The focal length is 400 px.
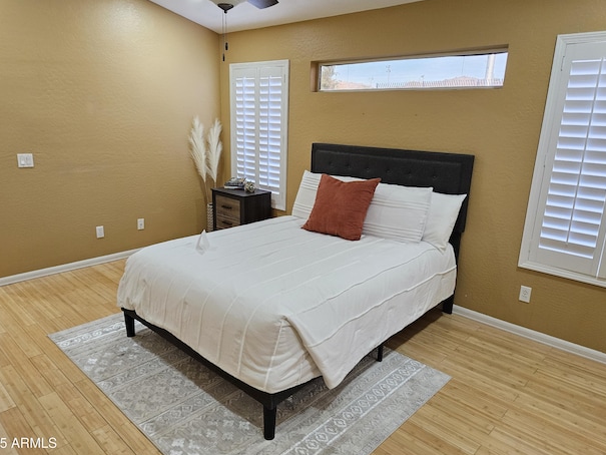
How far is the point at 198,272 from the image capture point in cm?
236

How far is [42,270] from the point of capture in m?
3.90

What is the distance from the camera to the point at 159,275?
2474 millimetres

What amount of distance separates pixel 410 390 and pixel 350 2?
312cm

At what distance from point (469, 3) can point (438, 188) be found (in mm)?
1416

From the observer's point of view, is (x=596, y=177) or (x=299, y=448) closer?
(x=299, y=448)

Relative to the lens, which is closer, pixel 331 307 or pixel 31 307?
pixel 331 307

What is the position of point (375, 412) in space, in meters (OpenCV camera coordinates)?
(0.40, 1.03, 2.26)

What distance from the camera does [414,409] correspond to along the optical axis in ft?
7.54

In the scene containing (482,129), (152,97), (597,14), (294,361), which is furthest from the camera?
(152,97)

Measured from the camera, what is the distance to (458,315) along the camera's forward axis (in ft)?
11.4

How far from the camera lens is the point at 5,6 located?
3.29m

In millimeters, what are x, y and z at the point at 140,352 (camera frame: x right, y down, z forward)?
(-1110, 852, 2729)

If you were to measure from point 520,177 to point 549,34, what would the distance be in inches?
38.6

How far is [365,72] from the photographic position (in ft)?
12.6

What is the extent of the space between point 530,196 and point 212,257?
2.32 m

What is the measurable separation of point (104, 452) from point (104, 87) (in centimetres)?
343

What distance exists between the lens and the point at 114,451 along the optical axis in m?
1.91

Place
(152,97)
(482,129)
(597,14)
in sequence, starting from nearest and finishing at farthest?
(597,14) < (482,129) < (152,97)

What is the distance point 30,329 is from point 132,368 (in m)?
1.04

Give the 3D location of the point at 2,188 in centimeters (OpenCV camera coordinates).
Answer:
(-267, -34, 351)

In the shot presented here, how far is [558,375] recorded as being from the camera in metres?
2.69
